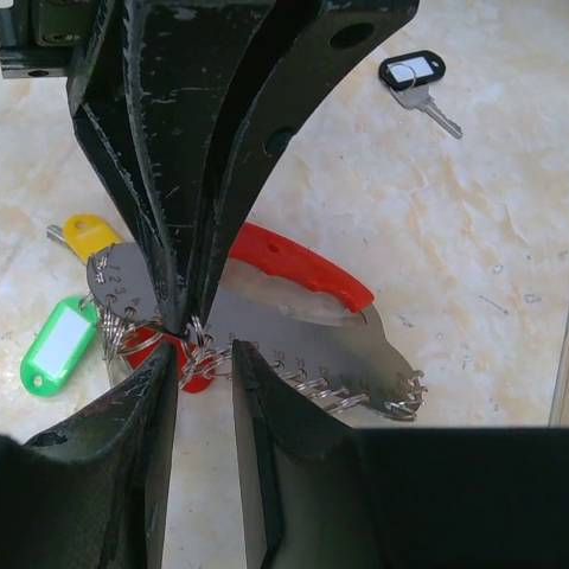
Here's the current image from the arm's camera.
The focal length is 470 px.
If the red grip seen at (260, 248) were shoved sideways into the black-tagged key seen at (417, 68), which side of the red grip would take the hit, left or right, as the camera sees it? right
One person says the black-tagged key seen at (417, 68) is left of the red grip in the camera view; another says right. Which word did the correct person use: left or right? right
